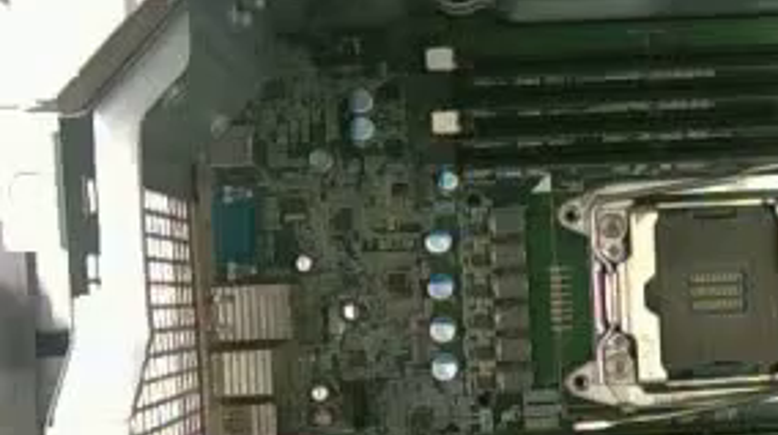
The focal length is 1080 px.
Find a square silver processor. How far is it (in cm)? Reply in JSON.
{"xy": [716, 274], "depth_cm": 35.9}
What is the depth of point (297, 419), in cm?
35.7
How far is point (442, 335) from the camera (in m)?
0.351
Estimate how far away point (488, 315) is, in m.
0.358
